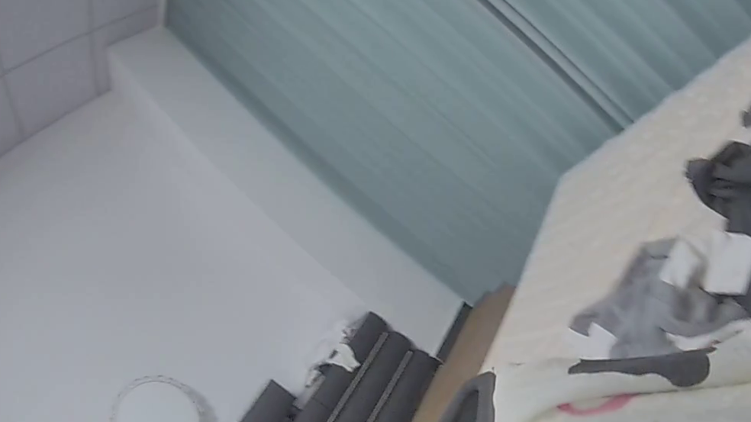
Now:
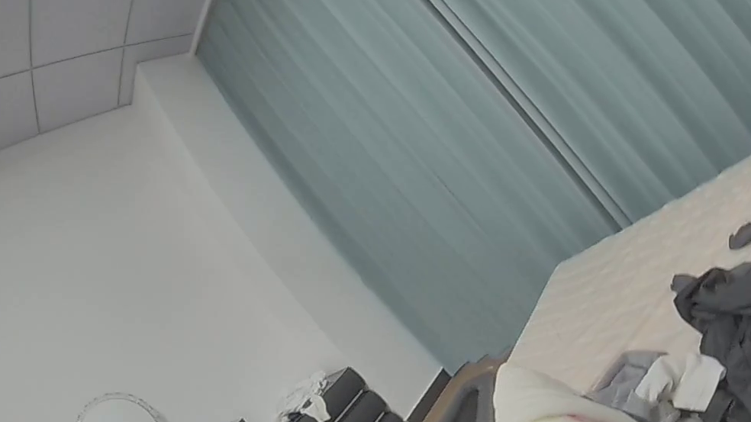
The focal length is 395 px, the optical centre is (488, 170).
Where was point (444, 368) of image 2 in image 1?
[464, 301]
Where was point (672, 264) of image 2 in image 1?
[681, 153]
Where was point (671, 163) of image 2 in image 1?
[668, 56]
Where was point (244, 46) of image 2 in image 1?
[213, 7]
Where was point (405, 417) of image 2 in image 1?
[432, 352]
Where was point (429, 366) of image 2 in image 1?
[449, 300]
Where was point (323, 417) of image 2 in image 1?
[351, 364]
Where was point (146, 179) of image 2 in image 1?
[139, 161]
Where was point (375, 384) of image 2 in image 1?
[398, 324]
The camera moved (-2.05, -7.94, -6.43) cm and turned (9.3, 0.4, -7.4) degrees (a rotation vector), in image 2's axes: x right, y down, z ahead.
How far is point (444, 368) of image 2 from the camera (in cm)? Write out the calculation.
Match in image 1: (464, 301)
Lens distortion: too large to triangulate
Depth ~ 244.0 cm
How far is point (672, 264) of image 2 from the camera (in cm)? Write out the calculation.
Match in image 1: (681, 153)
Lens distortion: too large to triangulate
Depth ~ 94.3 cm
